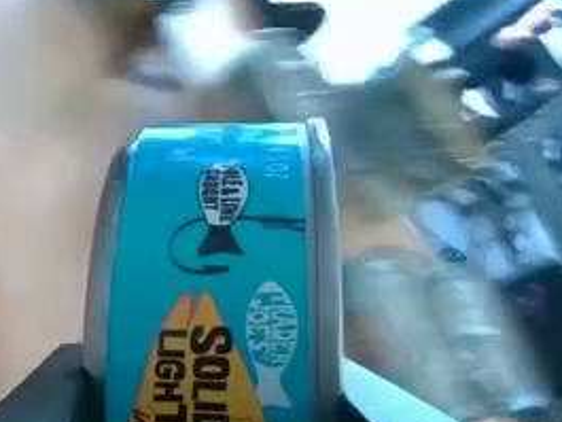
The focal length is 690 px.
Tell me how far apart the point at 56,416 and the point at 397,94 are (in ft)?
1.22

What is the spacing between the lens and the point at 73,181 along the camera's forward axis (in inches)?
12.26

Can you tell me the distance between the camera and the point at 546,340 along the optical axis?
274.0cm

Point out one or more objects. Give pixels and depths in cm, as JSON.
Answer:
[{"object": "blue tuna tin", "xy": [217, 384], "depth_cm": 8.6}]

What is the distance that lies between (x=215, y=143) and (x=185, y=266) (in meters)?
0.02

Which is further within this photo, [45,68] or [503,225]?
[503,225]

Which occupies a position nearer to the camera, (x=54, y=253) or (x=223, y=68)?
(x=54, y=253)

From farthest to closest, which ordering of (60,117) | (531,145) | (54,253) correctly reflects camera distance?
(531,145), (60,117), (54,253)

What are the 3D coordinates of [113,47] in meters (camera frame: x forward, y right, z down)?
(0.399, -0.098, -0.096)

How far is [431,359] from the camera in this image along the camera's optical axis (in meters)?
0.35

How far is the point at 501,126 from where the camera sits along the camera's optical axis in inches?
130.92

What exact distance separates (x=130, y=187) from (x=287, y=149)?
0.02m

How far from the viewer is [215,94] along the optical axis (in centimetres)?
36.6

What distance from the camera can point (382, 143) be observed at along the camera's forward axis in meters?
0.42

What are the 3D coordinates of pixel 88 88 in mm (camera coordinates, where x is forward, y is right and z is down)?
(358, -102, -66)

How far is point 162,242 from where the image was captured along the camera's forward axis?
0.09 metres

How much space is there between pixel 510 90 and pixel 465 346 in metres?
3.12

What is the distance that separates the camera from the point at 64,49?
35.9 cm
